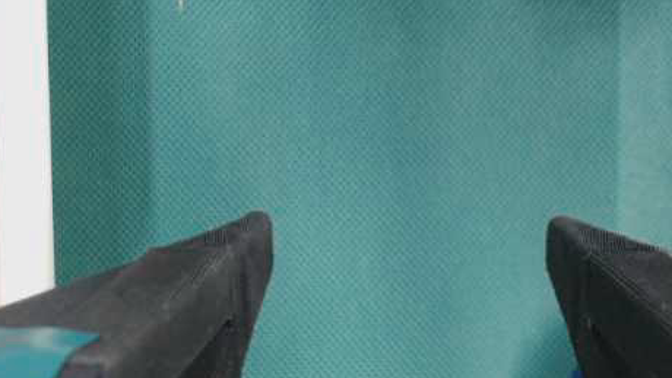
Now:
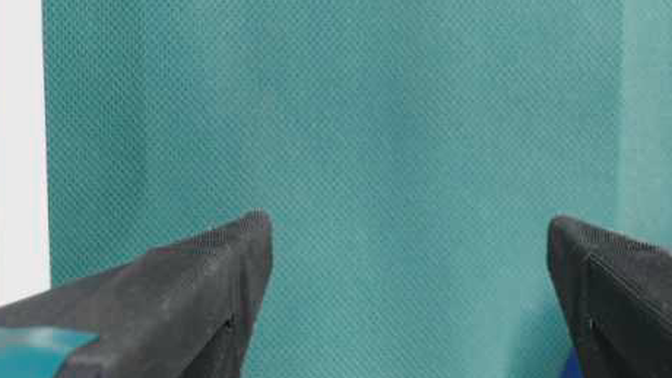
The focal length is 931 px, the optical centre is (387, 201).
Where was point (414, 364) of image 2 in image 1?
out of view
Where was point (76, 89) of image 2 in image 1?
[82, 118]
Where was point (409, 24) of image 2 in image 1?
[410, 52]
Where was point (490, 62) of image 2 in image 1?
[489, 88]
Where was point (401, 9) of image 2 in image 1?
[401, 37]
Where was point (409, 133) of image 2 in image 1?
[410, 159]
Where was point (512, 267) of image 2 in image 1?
[513, 292]
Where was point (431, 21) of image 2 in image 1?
[431, 48]
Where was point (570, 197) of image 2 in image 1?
hidden
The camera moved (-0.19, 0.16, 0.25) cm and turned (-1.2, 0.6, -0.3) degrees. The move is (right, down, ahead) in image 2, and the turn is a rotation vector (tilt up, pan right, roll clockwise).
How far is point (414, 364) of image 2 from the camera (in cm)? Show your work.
Same point in image 1: out of view, so can't triangulate
Depth: about 23.3 cm
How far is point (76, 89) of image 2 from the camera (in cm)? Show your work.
Same point in image 1: (82, 118)
Lens distortion: small
Corrected for the turn = (82, 118) rotated by (1.2, -0.6, 0.3) degrees = (71, 96)
Disparity in y = 96 - 89 = 7 px, too small to triangulate
Depth: about 22.4 cm
